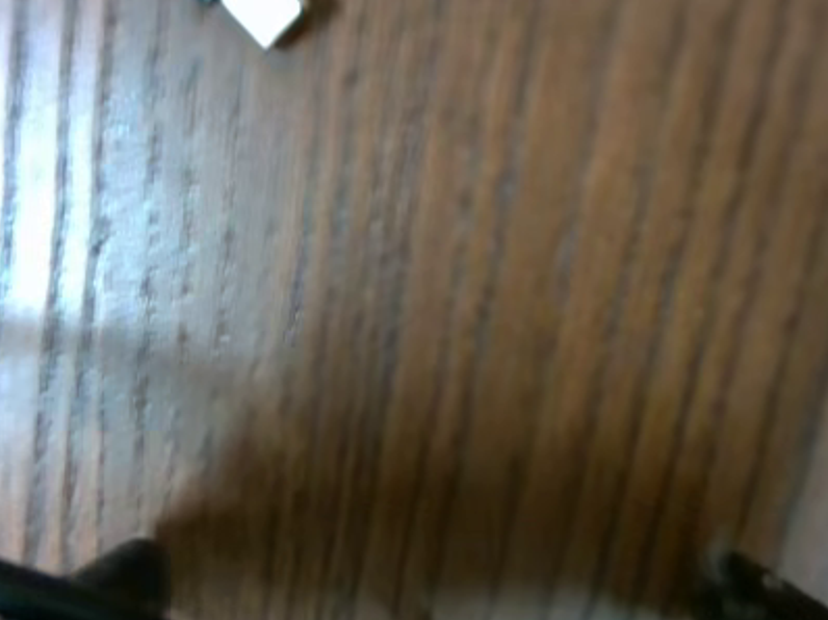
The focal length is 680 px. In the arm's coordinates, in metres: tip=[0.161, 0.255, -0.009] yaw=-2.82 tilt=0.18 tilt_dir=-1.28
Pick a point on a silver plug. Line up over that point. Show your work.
Silver plug: at (281, 7)
Going straight down, the gripper lands at: (432, 575)
Offset right in the picture ≈ -0.017 m
Offset up in the picture ≈ 0.073 m
Picture right, in the arm's axes = (cos(yaw), sin(yaw)) = (cos(-2.82), sin(-2.82)) = (-0.949, -0.316)
Picture up, in the arm's axes = (-sin(yaw), cos(yaw)) = (0.316, -0.949)
Move = offset right × picture right + offset up × picture up = -0.017 × (-0.949, -0.316) + 0.073 × (0.316, -0.949) = (0.039, -0.064) m
New position = tip + move = (0.161, 0.255) + (0.039, -0.064) = (0.200, 0.191) m
Distance to move = √(0.039² + (-0.064)²) = 0.075 m
Lined up before the move (within 0.02 m)? 0.075 ≥ 0.02, so no
